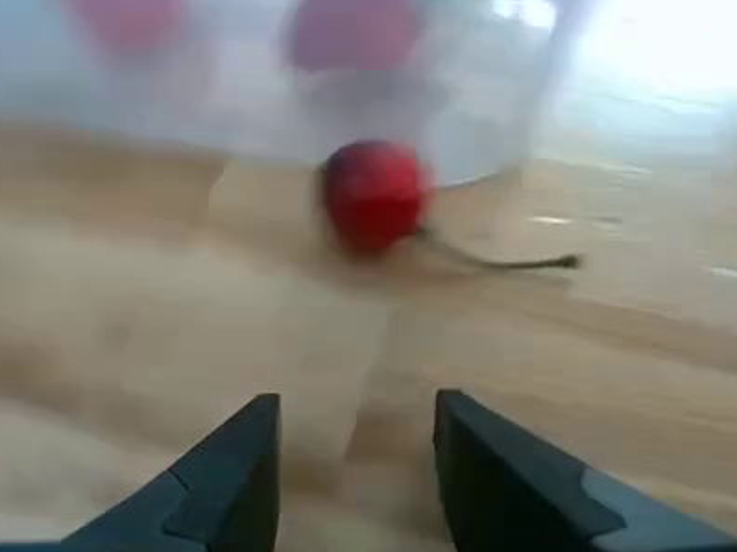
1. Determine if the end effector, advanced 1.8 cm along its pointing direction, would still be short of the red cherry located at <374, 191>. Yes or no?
yes
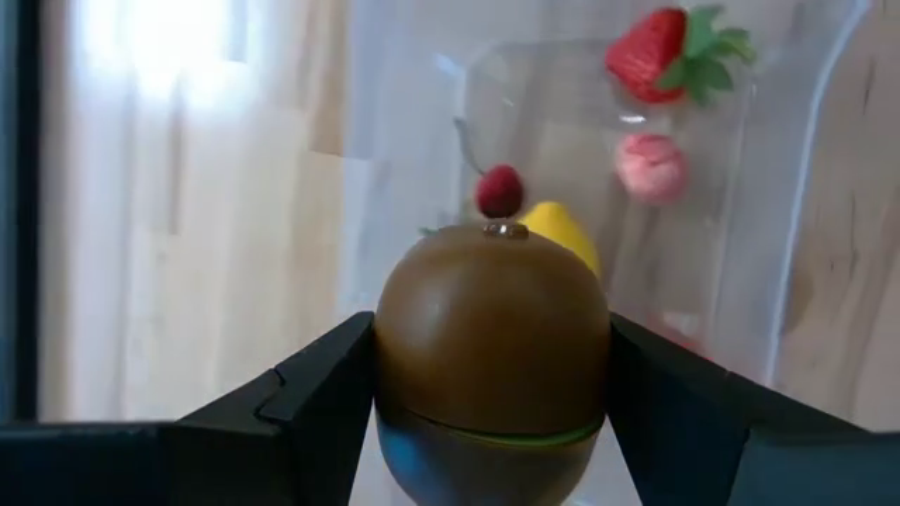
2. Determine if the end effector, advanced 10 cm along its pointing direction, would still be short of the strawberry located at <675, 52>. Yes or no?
no
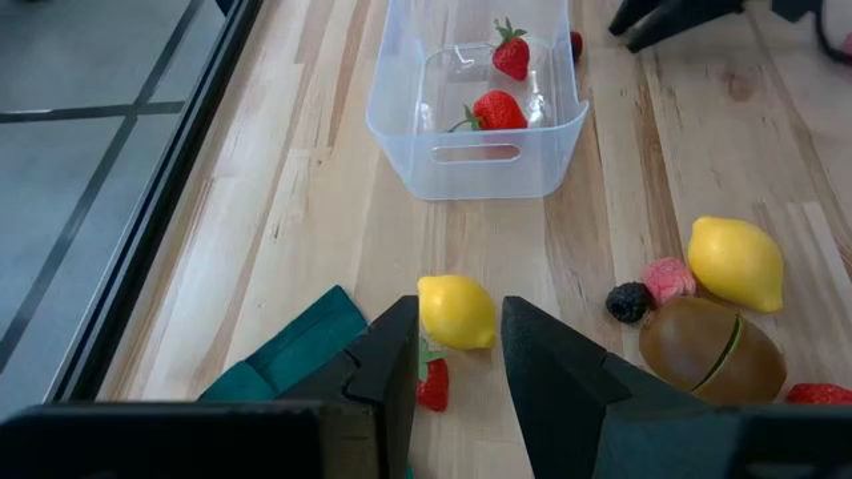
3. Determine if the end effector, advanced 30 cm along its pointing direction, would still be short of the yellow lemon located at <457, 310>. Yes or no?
no
